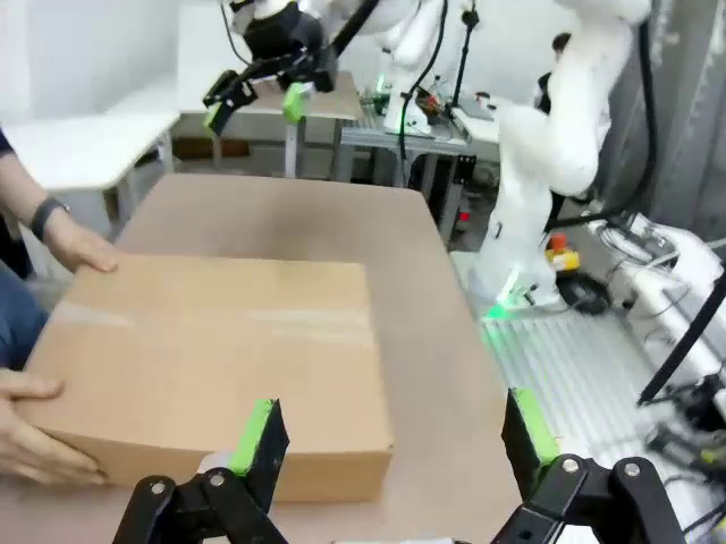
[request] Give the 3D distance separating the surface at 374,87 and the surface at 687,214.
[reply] Roughly 228 centimeters.
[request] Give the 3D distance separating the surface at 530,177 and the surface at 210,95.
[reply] Roughly 57 centimeters.
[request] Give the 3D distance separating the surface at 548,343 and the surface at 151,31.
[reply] Roughly 280 centimeters.
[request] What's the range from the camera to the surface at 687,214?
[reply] Roughly 219 centimeters.
